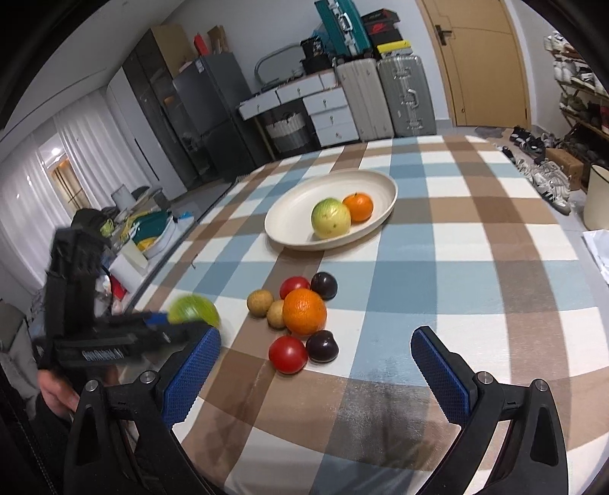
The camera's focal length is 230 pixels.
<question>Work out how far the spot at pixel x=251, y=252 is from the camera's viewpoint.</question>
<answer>Roughly 34.4 centimeters.</answer>
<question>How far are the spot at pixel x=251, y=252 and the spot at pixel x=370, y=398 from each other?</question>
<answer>That's roughly 26.6 centimeters.</answer>
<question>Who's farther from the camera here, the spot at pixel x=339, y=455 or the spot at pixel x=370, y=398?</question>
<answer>Looks like the spot at pixel x=370, y=398.</answer>
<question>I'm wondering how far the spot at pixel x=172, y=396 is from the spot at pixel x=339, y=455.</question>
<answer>Best guess: 12.8 centimeters.</answer>
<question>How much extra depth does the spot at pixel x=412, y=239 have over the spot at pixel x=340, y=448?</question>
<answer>12.5 centimeters.</answer>
